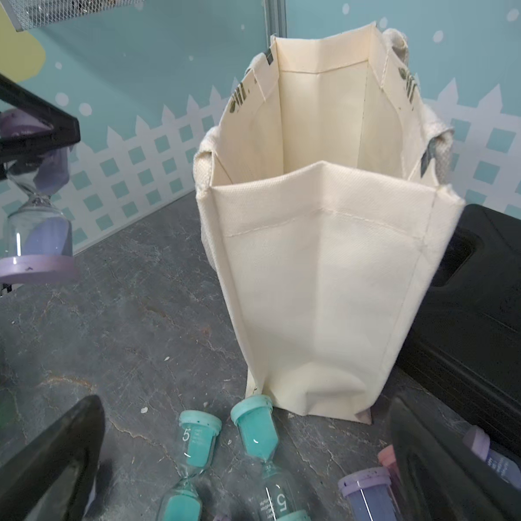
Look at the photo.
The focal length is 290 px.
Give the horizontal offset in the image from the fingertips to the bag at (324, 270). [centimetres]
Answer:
right 4.7
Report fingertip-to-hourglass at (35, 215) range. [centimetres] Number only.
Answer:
17.6
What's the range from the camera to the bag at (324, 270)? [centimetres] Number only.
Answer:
18.3
